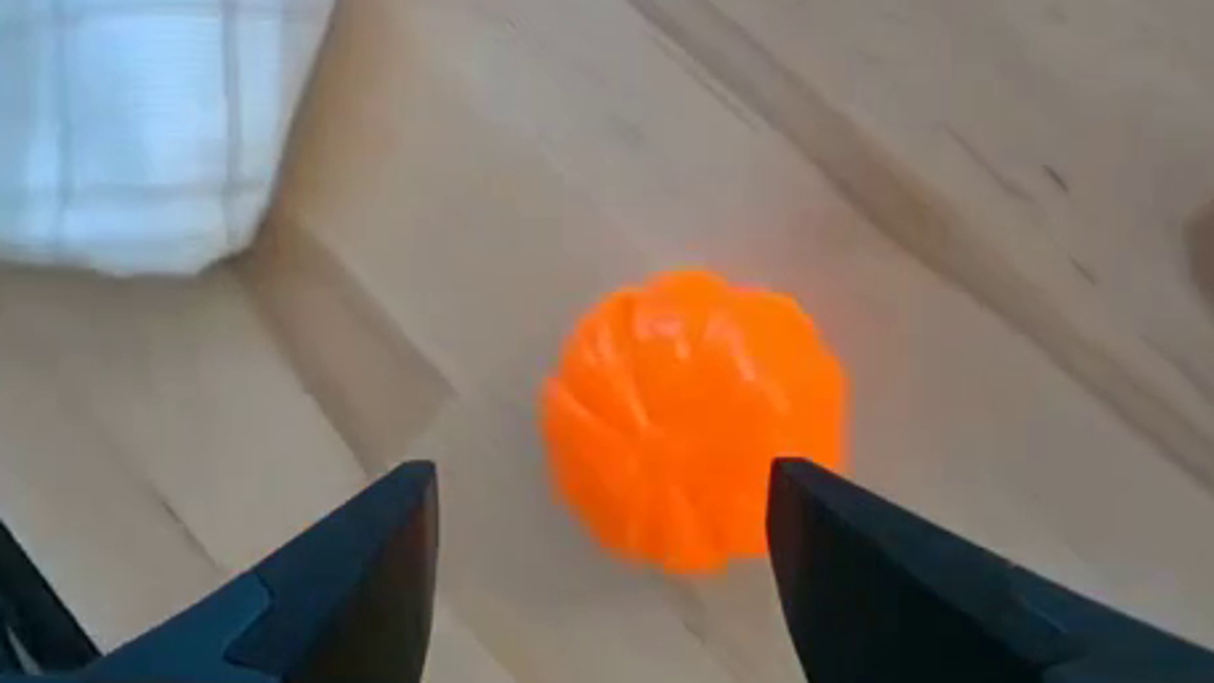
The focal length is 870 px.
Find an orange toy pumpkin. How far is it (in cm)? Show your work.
Position in the image: (694, 389)
Edge pixels: (591, 525), (792, 302)
Span in the image = sqrt((792 - 591)^2 + (525 - 302)^2) = 300 px
Physical span ≈ 5.2 cm
Distance = focal length * physical span / span in the image = 870 * 5.2 / 300 = 15.1 cm
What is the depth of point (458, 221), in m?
0.188
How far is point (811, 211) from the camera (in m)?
0.160
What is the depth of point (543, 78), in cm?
17.8
